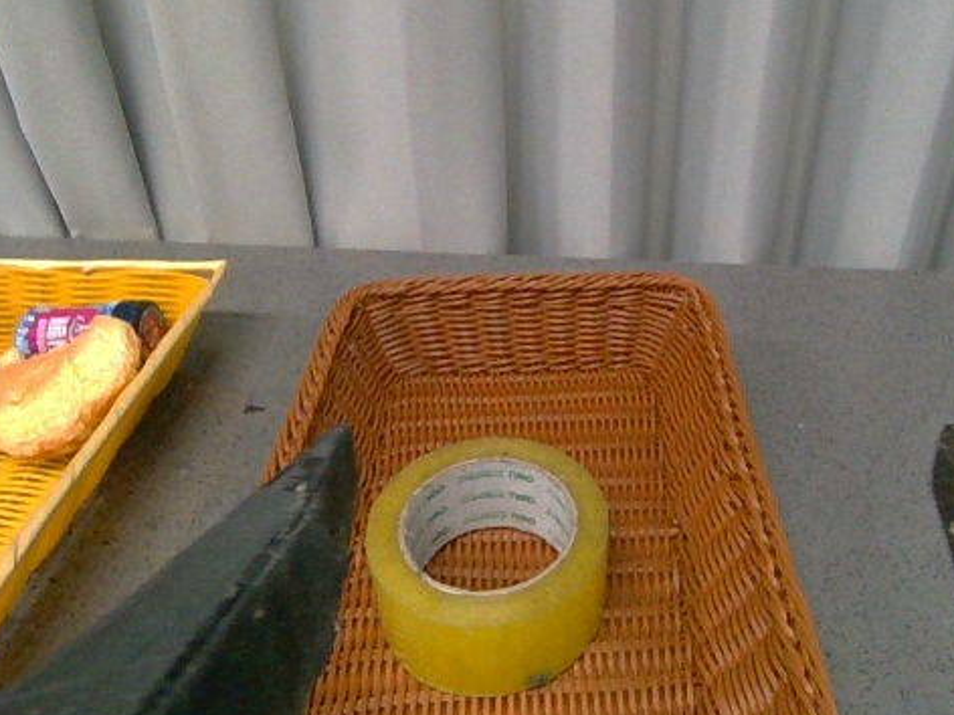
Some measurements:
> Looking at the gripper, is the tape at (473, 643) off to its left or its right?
Left, no doubt.
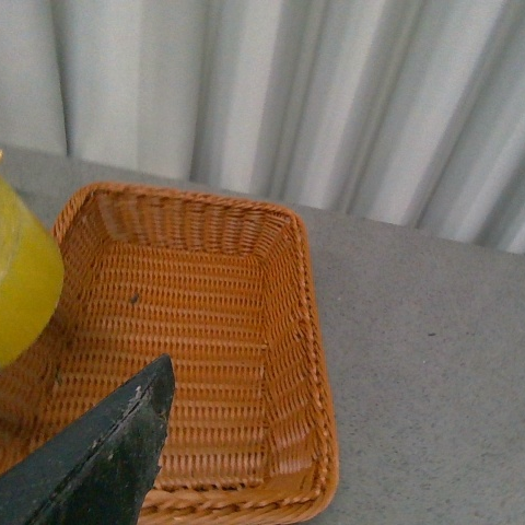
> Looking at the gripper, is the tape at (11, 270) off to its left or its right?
Left, no doubt.
